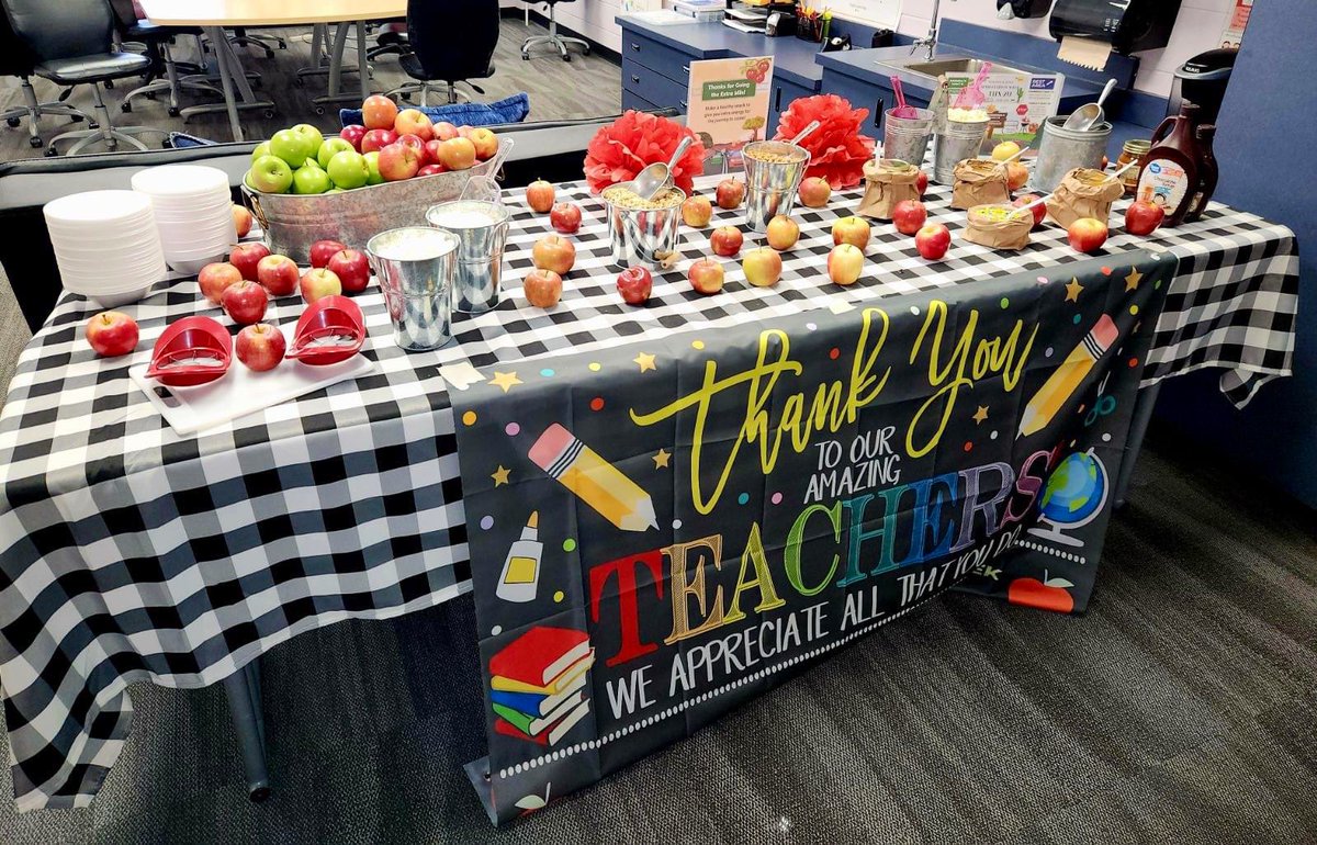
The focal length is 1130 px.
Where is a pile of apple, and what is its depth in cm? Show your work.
Pixel: (364, 151)
Endpoints: (249, 170), (494, 136)
Size in the image = sqrt((494 - 249)^2 + (170 - 136)^2) = 247 px
True size: about 41.7 cm
Distance = focal length * true size / size in the image = 1130 * 41.7 / 247 = 190.8 cm
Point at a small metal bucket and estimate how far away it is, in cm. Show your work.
Pixel: (416, 283)
Endpoints: (406, 226), (427, 349)
Size in the image = sqrt((427 - 406)^2 + (349 - 226)^2) = 125 px
True size: about 18.0 cm
Distance = focal length * true size / size in the image = 1130 * 18.0 / 125 = 162.7 cm
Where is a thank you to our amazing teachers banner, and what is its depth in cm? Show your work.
Pixel: (778, 500)
Endpoints: (483, 627), (1158, 311)
Size in the image = sqrt((1158 - 483)^2 + (627 - 311)^2) = 745 px
True size: about 120.4 cm
Distance = focal length * true size / size in the image = 1130 * 120.4 / 745 = 182.6 cm
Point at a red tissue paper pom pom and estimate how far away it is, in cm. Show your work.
Pixel: (640, 150)
Endpoints: (585, 156), (704, 146)
Size in the image = sqrt((704 - 585)^2 + (156 - 146)^2) = 119 px
True size: about 22.4 cm
Distance = focal length * true size / size in the image = 1130 * 22.4 / 119 = 212.7 cm
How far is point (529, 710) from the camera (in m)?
1.748
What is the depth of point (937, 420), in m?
1.898
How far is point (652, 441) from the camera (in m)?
1.662
